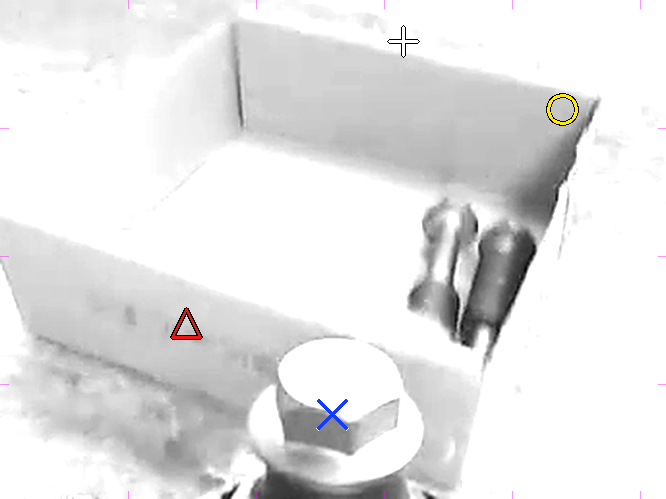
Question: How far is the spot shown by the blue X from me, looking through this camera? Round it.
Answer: 10 cm

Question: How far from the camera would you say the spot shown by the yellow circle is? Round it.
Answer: 32 cm

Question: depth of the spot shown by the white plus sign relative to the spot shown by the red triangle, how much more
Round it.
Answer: 22 cm

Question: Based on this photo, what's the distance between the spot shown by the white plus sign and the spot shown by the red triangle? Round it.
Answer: 26 cm

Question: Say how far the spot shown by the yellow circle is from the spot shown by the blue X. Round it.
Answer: 25 cm

